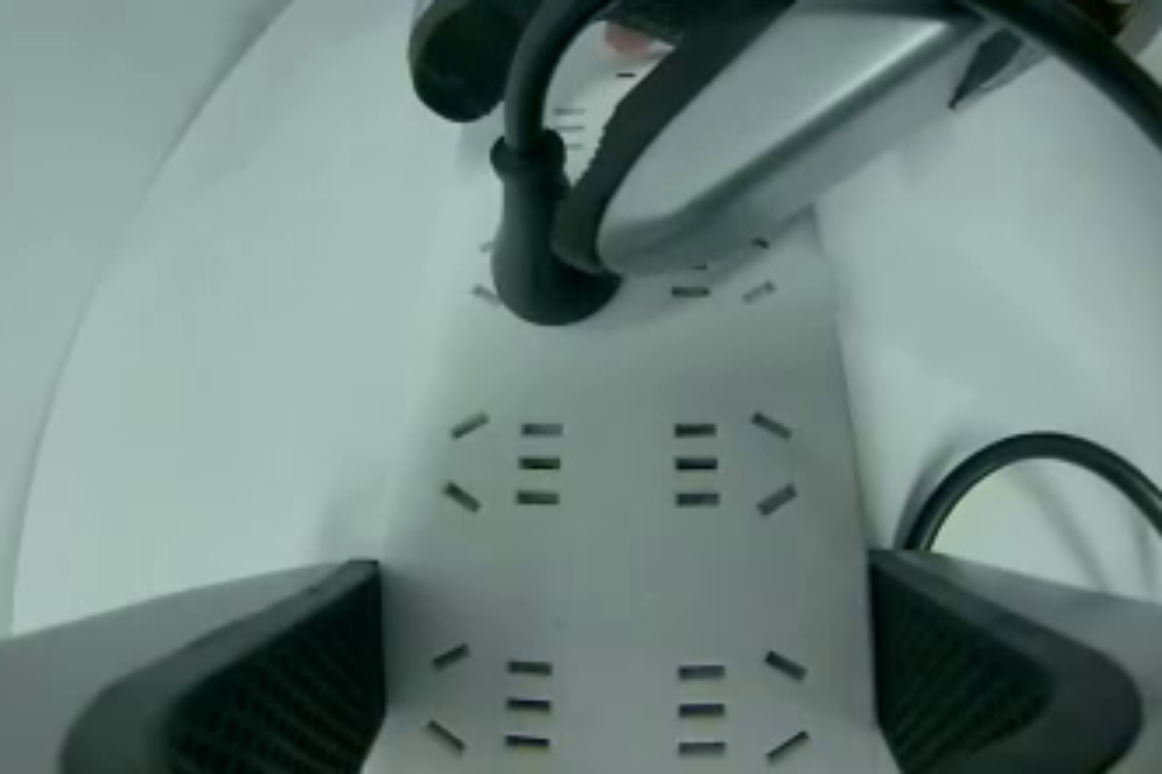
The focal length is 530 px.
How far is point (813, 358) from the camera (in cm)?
10.6
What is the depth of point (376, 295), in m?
0.14
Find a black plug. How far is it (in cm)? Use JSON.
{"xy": [540, 288], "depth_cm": 10.5}
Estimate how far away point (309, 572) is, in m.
0.08
